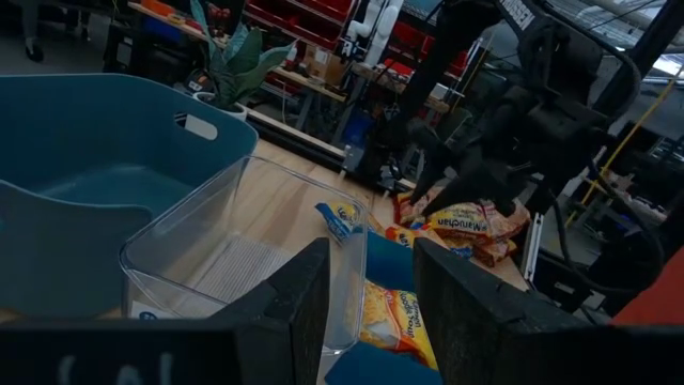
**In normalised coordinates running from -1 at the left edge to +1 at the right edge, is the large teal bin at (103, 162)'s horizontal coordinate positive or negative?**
negative

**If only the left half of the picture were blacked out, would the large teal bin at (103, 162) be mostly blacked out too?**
yes

